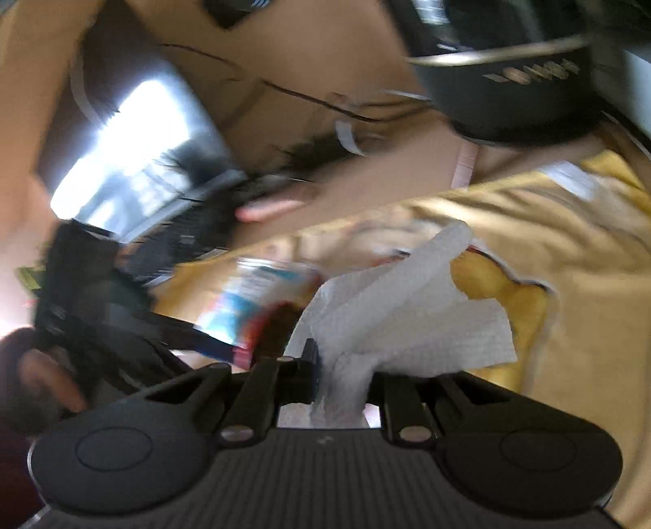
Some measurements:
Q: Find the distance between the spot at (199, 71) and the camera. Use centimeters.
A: approx. 42.4 cm
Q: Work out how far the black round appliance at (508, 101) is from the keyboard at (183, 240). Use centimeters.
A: approx. 55.7 cm
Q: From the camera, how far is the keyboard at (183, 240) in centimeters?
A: approx. 53.8 cm
